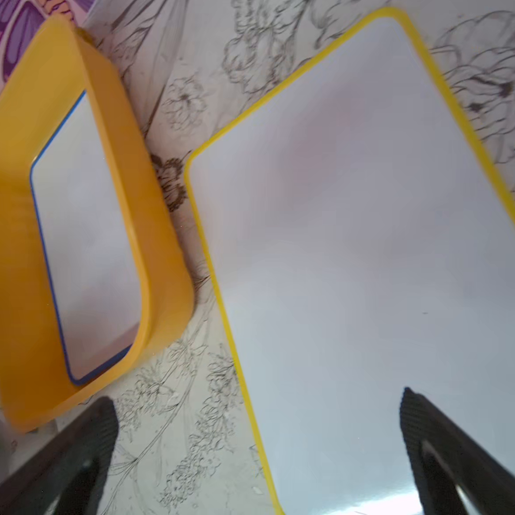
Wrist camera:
forward gap from the fingertips along the tool axis to the whiteboard located at (378, 278) - 10.8 cm
the whiteboard located at (378, 278) lateral side relative to the gripper - right
